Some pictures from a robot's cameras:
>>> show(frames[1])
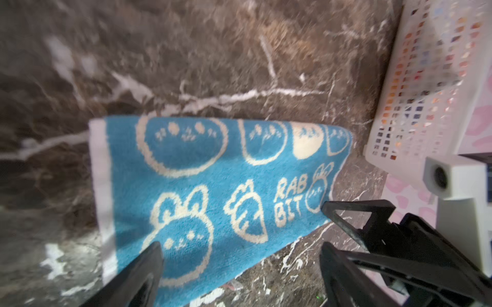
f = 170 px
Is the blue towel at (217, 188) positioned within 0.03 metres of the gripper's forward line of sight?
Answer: yes
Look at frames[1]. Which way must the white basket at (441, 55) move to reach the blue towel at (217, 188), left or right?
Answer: left
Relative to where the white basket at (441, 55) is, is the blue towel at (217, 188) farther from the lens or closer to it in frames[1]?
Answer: closer
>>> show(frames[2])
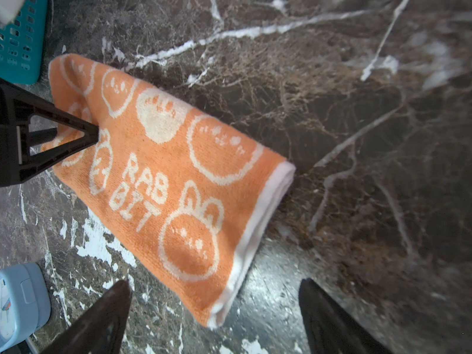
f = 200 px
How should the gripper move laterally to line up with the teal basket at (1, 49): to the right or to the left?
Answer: left
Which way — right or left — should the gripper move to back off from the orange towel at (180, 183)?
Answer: right
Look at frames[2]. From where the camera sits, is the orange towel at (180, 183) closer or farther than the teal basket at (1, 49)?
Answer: closer
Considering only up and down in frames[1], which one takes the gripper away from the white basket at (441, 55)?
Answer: down
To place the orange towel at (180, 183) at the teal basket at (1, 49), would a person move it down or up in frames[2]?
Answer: up
